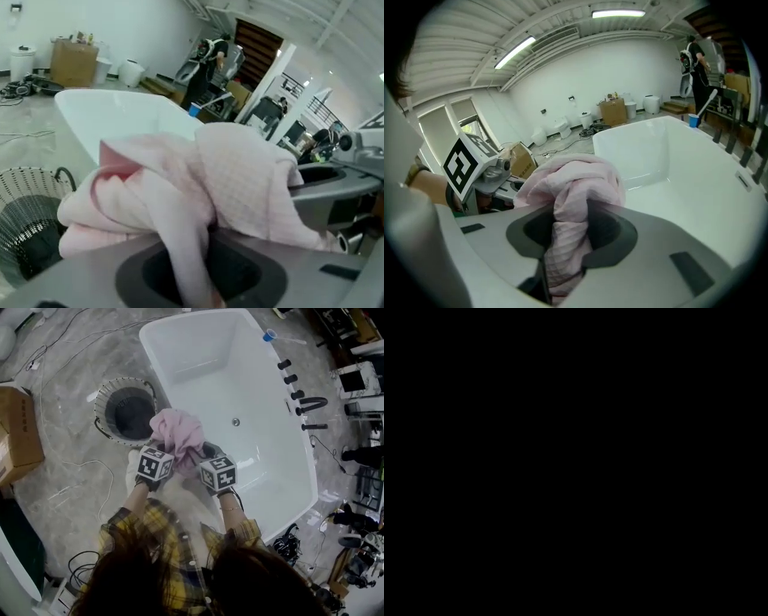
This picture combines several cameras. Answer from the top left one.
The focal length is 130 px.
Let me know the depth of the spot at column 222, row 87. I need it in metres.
Estimated at 2.727 m.
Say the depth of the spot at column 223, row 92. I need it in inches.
Roughly 96.5 in from the viewpoint.
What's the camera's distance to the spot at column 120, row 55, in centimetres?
243.8 cm, roughly.
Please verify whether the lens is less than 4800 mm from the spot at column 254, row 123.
Yep.
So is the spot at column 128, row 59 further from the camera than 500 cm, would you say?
Nope.
